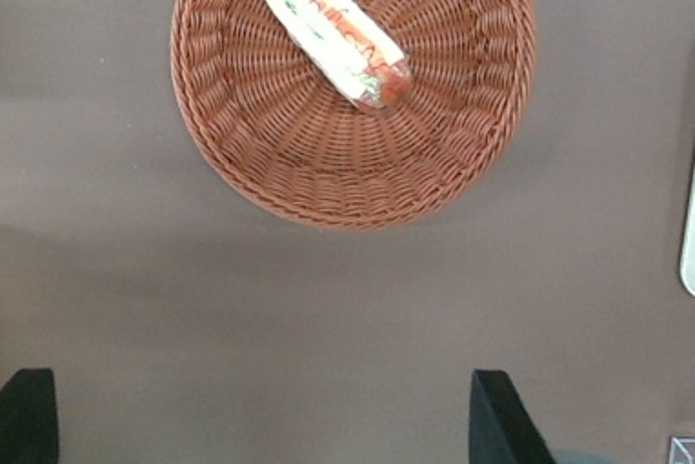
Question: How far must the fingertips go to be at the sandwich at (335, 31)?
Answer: About 38.0 centimeters.

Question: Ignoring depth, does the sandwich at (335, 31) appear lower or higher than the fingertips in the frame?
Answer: Higher.

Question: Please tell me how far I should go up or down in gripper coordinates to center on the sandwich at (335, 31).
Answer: Up by 8.2 centimeters.

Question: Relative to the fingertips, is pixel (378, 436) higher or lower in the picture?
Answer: Lower.

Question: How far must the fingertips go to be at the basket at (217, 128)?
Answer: About 44.4 centimeters.

